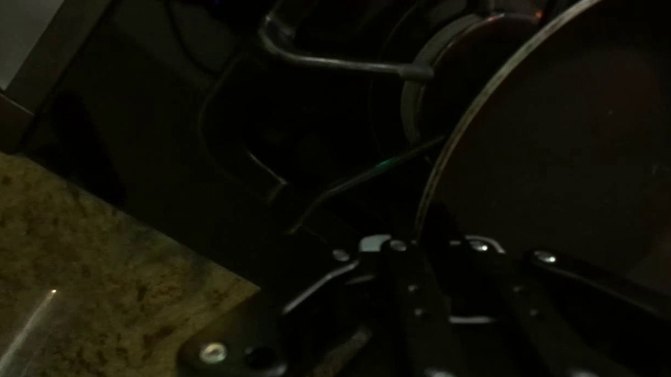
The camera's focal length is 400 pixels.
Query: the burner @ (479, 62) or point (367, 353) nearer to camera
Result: Point (367, 353)
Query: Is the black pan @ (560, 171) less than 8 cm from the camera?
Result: No
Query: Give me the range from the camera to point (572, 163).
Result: ~16.6 cm
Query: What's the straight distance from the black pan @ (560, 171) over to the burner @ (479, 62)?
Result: ~6.3 cm
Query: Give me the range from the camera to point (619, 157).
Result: ~16.7 cm
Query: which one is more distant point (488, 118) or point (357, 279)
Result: Point (488, 118)
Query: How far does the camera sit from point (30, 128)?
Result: ~19.2 cm
